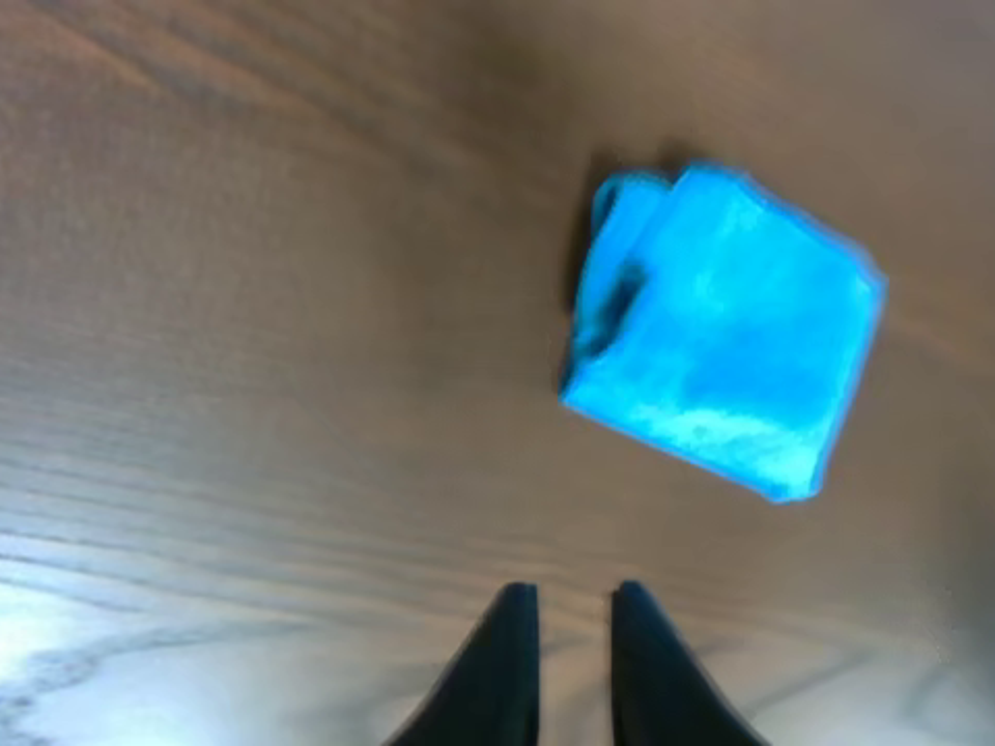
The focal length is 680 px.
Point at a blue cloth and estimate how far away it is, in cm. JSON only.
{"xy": [730, 293], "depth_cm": 30.1}
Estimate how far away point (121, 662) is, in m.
0.230
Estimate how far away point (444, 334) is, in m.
0.280
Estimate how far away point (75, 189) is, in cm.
22.5
